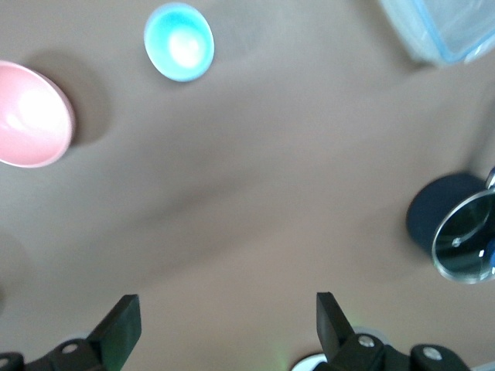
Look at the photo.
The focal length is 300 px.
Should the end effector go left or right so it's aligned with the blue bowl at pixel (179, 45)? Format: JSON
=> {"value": "left"}
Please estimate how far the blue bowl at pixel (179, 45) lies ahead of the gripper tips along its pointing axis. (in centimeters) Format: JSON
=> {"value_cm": 26.9}
